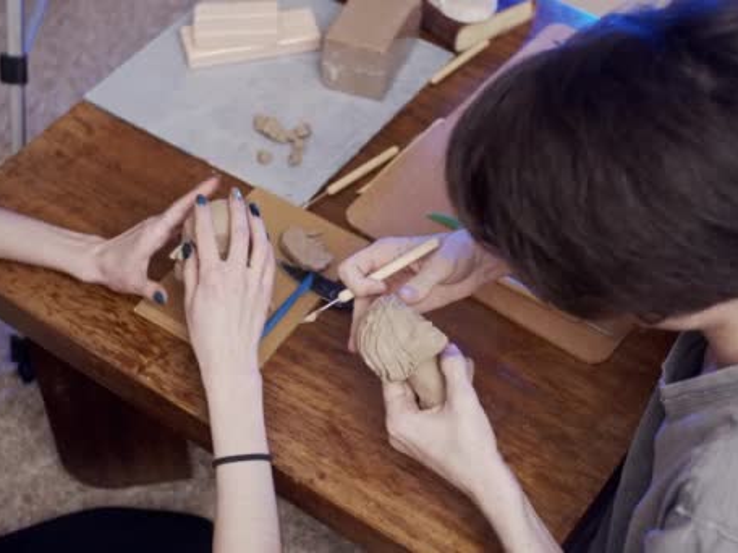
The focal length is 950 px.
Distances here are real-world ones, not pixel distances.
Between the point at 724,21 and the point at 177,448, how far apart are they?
1.05 m

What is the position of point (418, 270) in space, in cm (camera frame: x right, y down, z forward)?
(5, -1, 103)

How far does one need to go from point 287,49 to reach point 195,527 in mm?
639

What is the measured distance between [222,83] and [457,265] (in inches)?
16.5

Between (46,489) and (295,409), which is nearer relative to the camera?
(295,409)

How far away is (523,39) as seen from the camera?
1311 millimetres

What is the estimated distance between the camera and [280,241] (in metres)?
1.03

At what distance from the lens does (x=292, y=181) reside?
112 centimetres

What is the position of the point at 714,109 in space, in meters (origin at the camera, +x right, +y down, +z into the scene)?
(0.23, -0.11, 0.65)

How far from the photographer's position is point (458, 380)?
89 cm

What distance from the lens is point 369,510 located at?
0.89 meters

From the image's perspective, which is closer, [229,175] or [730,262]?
[730,262]

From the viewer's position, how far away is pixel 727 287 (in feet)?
2.36

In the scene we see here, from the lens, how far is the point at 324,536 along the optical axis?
154cm

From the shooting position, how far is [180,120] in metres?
1.16

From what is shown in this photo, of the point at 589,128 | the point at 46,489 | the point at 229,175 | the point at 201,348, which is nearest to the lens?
the point at 589,128

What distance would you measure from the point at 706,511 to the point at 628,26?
0.37 m

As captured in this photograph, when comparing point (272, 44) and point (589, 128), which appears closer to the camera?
point (589, 128)

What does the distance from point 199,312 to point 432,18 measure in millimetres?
589

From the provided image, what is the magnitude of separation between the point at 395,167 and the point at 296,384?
31cm

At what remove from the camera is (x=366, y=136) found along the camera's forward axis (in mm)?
1177

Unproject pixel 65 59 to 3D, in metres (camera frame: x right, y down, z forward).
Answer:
(-0.68, -0.49, 2.10)

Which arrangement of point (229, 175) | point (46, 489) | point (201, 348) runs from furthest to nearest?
point (46, 489)
point (229, 175)
point (201, 348)
